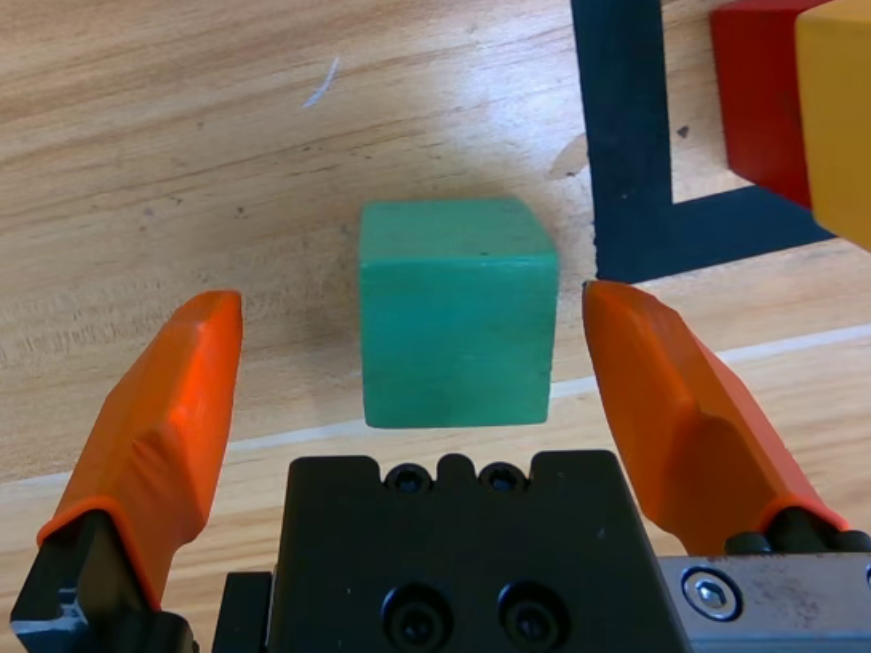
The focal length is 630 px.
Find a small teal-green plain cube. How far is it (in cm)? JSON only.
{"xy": [459, 310], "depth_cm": 12.7}
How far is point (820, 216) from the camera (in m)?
0.12
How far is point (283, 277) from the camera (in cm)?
17.0
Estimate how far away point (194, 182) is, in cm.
16.0
